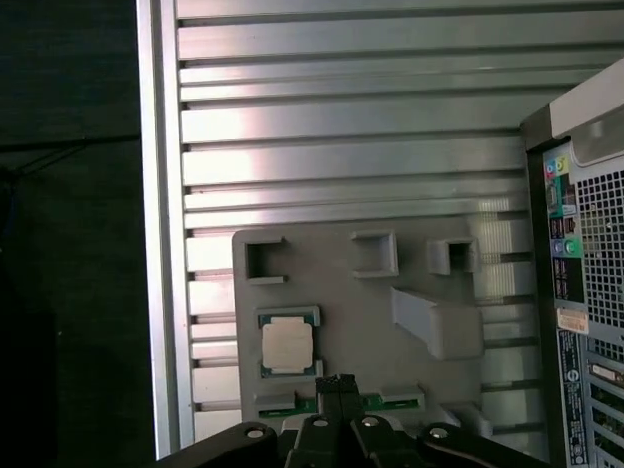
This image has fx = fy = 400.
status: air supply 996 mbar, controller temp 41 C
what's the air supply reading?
996 mbar
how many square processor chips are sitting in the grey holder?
There is one.
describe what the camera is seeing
A black gripper hangs over a grey fixture holding a processor chip and a green board on a slotted aluminium table, with a computer case at the right.
Compute the depth of the cpu near <287, 345> in camera coordinates.
341 millimetres.
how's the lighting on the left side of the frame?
very dark
Measure the spot at <212, 70> to the cpu near <287, 345>, straight line.
263 millimetres.
